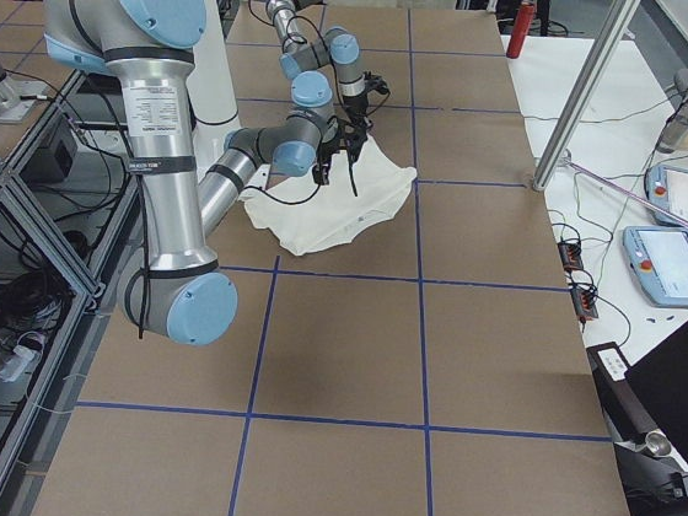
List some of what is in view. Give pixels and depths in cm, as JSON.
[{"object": "cream cat print t-shirt", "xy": [300, 216], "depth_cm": 134.7}, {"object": "red cylinder bottle", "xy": [516, 42], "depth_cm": 205.6}, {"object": "white hook reacher stick", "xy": [568, 159], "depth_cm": 166.7}, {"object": "aluminium side frame", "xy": [30, 232], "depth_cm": 173.5}, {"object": "aluminium frame post", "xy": [618, 20], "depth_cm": 102.1}]
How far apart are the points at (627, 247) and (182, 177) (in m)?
1.36
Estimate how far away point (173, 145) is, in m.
0.63
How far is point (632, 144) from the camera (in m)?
1.73
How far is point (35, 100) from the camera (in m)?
1.72
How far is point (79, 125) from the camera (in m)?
1.88
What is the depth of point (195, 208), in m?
0.67
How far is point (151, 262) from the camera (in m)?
0.67
